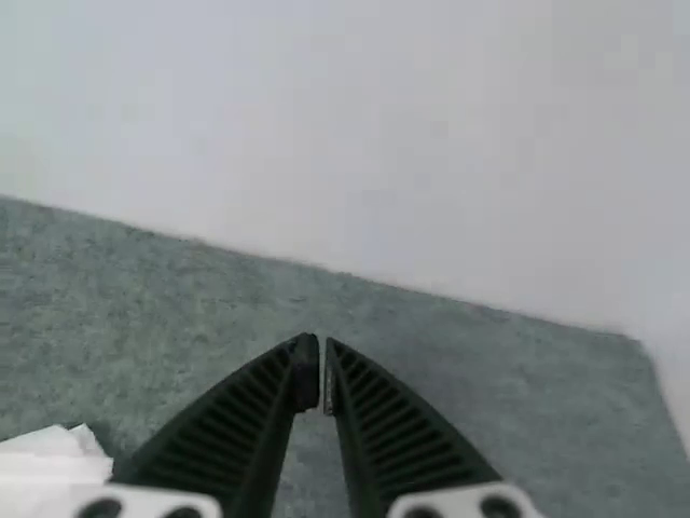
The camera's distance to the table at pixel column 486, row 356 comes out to 467 mm.
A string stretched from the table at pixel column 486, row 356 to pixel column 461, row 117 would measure 230 mm.
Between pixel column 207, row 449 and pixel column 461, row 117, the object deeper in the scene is pixel column 461, row 117.
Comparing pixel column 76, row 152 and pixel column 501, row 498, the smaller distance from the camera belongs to pixel column 501, row 498.
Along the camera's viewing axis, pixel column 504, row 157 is 387 mm out.
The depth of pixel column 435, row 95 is 349 mm.
